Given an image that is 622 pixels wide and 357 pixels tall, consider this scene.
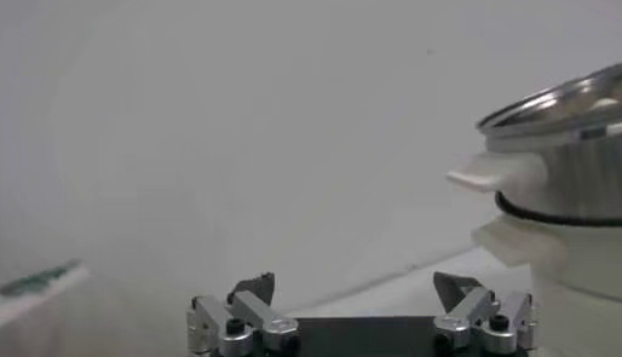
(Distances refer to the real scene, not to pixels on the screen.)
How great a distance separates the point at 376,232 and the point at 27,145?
1.849ft

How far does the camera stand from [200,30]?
24.08 inches

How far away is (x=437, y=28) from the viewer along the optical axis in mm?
603

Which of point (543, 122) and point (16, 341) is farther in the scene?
point (16, 341)

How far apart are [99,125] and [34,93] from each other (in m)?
0.105

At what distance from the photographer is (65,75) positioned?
0.623 meters

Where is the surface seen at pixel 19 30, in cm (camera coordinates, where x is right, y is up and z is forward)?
(-43.1, 21.8, 61.6)

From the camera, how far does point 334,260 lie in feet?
2.128

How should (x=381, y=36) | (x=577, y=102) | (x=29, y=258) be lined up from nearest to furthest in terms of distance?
(x=577, y=102), (x=381, y=36), (x=29, y=258)

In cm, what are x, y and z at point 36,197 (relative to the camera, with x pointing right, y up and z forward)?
(-43.1, -3.1, 64.8)

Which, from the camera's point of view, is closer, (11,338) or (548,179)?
(548,179)

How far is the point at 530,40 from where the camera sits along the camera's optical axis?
0.601 m

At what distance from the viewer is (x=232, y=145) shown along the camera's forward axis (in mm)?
632

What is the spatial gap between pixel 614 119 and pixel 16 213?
777mm

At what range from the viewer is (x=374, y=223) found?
640 millimetres

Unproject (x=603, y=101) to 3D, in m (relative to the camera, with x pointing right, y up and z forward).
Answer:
(0.270, 0.071, 0.349)

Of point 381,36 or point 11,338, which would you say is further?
point 11,338

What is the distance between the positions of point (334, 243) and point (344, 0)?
1.236 feet

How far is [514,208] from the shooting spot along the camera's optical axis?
298mm

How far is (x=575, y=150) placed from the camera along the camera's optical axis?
227 mm

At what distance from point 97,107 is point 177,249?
25.2 centimetres

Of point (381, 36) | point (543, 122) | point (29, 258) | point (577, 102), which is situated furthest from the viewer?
point (29, 258)

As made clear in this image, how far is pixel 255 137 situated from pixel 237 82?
8.7 centimetres
